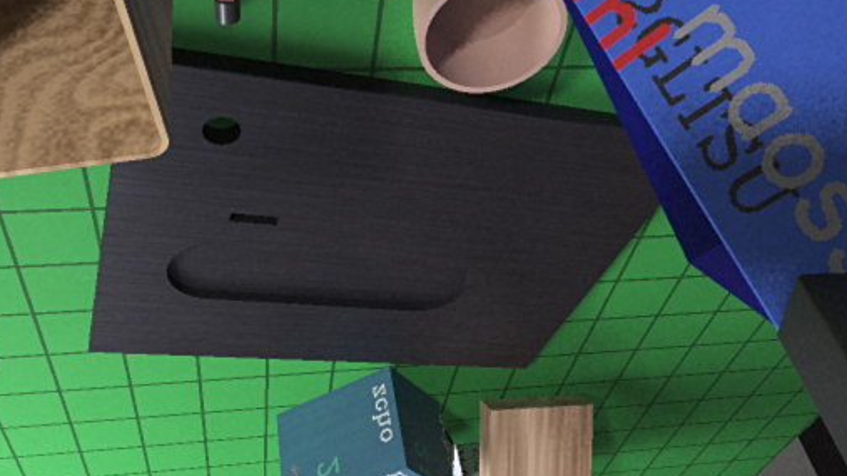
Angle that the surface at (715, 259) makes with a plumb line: 90 deg
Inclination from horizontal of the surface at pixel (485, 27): 0 deg
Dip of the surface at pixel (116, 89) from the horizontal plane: 90 deg
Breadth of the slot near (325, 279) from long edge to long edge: 4 centimeters
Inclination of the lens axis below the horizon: 37 deg
